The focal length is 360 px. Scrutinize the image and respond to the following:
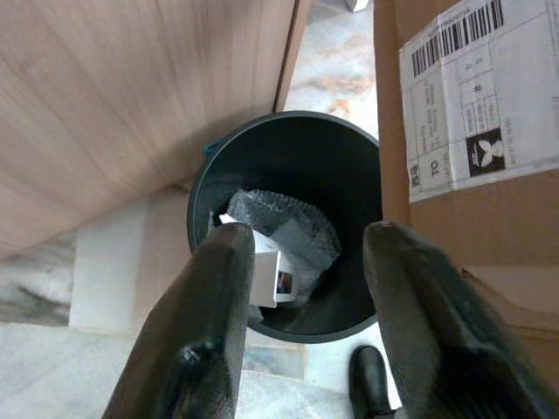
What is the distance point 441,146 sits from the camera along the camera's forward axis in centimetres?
16.7

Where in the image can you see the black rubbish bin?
(293, 127)

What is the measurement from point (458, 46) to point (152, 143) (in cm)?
38.8

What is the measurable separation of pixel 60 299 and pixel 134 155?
1.138ft

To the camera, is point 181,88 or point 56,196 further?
point 56,196

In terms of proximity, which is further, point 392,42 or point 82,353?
point 82,353

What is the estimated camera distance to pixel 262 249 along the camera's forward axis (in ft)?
1.78

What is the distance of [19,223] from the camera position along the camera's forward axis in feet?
1.54

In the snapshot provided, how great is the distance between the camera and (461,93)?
161 mm

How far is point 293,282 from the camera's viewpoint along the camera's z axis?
0.63 meters

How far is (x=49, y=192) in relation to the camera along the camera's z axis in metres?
0.43

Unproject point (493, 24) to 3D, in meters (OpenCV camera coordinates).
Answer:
(0.090, -0.080, 0.151)

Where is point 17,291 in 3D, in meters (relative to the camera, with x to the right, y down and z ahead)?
(-0.469, 0.144, 0.622)

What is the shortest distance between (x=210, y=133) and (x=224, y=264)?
1.557 ft

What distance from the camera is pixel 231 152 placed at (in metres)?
0.46

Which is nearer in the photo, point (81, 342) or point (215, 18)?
point (215, 18)

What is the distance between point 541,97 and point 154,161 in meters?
0.47

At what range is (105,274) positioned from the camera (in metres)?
0.65
